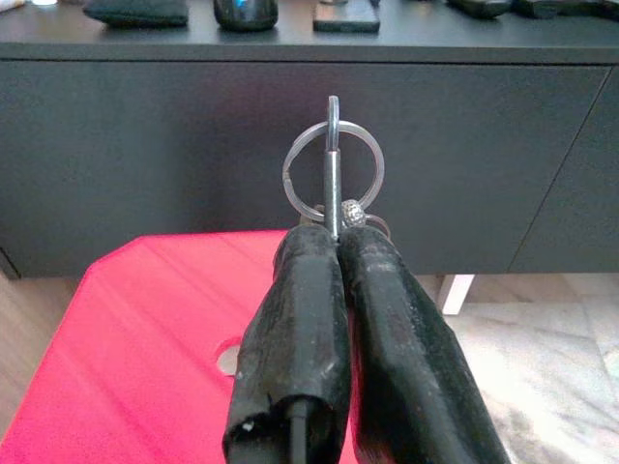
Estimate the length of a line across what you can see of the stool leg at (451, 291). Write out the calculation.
Real span ≈ 5.1 cm
Edges: (441, 287), (465, 297)
Span in the image = √((465 - 441)² + (297 - 287)²) = 26 px
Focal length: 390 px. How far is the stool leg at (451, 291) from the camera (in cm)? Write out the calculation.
Distance = focal length · real span / span in the image = 390 · 5.1 / 26 = 76.5 cm
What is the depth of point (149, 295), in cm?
29.2
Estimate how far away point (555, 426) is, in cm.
66.2
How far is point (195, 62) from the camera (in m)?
0.397
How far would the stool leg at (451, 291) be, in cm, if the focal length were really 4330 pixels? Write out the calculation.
Distance = focal length · real span / span in the image = 4330 · 5.1 / 26 = 849.3 cm
